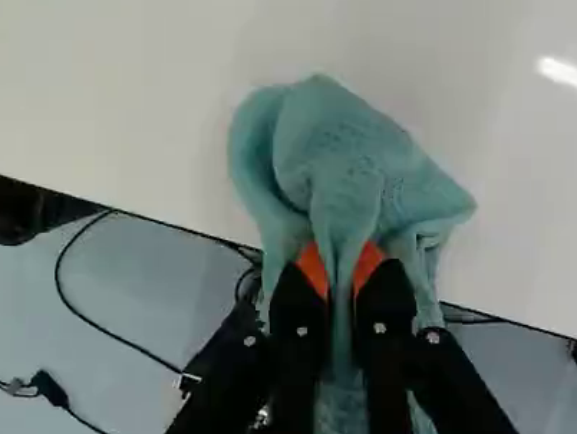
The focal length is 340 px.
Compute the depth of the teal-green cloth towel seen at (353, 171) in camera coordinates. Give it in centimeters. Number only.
17.4

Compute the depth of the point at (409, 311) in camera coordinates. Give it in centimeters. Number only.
13.1

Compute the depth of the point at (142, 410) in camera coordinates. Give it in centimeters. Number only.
117.4

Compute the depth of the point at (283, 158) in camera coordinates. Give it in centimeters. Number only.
18.2

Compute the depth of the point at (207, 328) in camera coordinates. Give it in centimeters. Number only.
109.8

